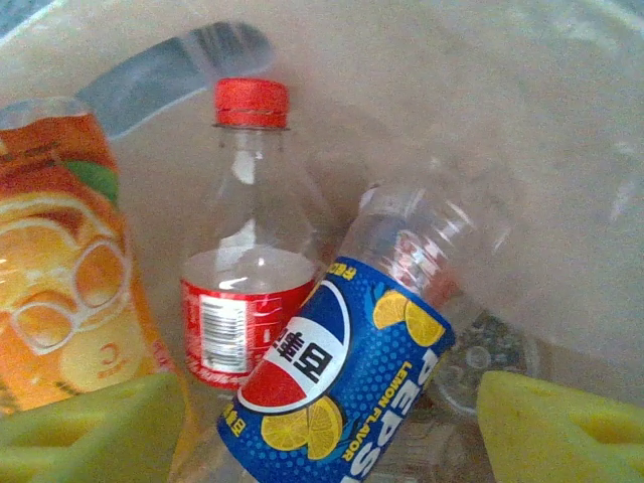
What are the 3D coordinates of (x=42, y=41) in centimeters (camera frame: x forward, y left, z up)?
(13.0, 9.3, 6.8)

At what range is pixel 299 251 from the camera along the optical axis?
17.5cm

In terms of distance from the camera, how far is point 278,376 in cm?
13.2

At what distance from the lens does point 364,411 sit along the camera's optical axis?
4.99 inches

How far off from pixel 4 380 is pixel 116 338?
31mm

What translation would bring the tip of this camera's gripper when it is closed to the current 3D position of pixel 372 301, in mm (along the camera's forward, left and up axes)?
(42, -15, 16)

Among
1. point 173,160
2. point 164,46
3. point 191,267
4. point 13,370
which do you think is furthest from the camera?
point 173,160

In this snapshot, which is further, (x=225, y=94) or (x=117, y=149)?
(x=117, y=149)

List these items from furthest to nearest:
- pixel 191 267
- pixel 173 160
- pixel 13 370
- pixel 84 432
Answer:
pixel 173 160, pixel 191 267, pixel 13 370, pixel 84 432

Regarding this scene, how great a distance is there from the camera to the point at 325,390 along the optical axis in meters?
0.127

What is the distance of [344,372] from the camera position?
129 mm

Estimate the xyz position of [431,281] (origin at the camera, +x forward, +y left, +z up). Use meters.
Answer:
(0.138, -0.038, -0.012)

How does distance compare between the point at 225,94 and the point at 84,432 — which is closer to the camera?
the point at 84,432

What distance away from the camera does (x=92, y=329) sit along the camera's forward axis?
0.122 meters

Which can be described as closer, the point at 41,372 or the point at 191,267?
the point at 41,372

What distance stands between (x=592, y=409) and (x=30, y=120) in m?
0.152

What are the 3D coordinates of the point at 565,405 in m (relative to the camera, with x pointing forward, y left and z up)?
(0.071, -0.044, -0.029)

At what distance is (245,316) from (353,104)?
98 mm

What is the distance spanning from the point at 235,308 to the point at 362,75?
102 millimetres

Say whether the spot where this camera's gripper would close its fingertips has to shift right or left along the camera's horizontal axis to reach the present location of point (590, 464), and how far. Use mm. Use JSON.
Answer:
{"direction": "right", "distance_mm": 37}

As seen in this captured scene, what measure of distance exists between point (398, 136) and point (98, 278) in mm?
131

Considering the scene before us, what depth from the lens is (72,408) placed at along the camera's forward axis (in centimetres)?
7.2

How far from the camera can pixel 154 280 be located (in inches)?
9.15

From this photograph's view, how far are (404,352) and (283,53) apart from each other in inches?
4.56

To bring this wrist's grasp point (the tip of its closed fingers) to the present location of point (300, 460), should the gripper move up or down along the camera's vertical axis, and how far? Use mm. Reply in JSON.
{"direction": "down", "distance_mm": 32}

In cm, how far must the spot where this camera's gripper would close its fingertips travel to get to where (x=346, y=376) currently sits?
3.7

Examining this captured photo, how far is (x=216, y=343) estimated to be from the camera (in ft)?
0.528
